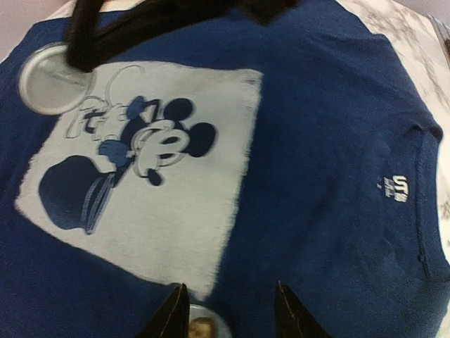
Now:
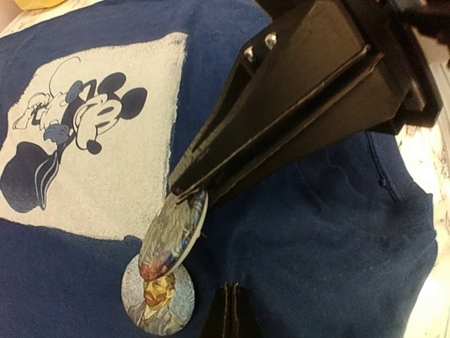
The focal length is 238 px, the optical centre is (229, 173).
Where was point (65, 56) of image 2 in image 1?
[126, 61]
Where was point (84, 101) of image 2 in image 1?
[146, 122]
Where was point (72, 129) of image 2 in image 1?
[132, 152]
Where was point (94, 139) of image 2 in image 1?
[154, 169]
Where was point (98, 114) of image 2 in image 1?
[162, 142]
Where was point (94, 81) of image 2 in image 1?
[158, 101]
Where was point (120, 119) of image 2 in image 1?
[186, 154]
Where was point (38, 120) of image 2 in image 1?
[91, 128]
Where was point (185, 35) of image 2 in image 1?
[262, 74]
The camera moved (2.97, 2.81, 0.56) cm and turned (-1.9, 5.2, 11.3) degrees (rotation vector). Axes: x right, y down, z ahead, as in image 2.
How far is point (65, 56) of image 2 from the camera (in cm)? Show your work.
In image 1: (126, 61)
Lens distortion: too large to triangulate
Depth ~ 19.2 cm
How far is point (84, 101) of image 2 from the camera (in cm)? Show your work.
In image 1: (146, 122)
Lens distortion: too large to triangulate
Depth ~ 16.3 cm
